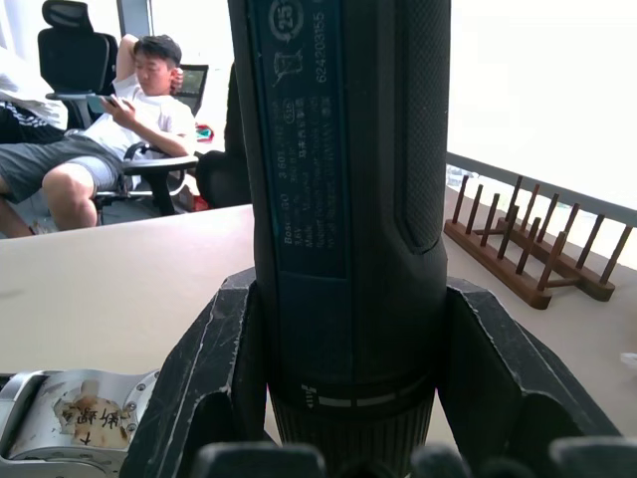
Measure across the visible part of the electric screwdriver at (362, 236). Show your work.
Physical size ≈ 3.3 cm
Edge pixels: (255, 236), (440, 236)
Size in the image = 440 - 255 = 185 px
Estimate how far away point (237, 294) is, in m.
0.078
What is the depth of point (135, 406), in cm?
20.9
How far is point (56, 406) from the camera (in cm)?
19.7
